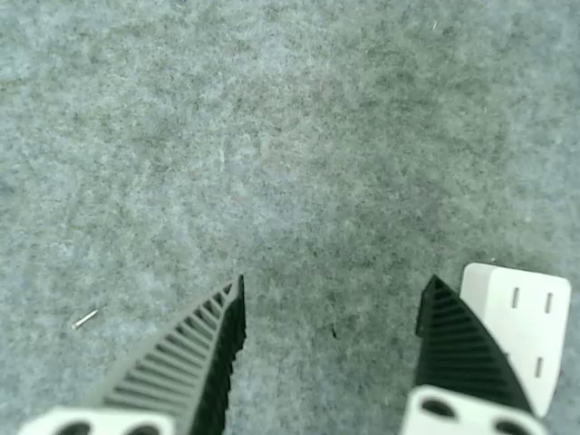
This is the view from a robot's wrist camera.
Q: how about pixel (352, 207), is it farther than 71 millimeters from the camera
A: Yep
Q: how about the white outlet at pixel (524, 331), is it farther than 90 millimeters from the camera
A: Yep
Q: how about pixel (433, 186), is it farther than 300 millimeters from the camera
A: Nope
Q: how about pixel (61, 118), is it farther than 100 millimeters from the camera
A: Yep
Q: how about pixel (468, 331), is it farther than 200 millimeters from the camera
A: Nope
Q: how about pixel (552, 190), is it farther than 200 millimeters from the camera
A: Nope
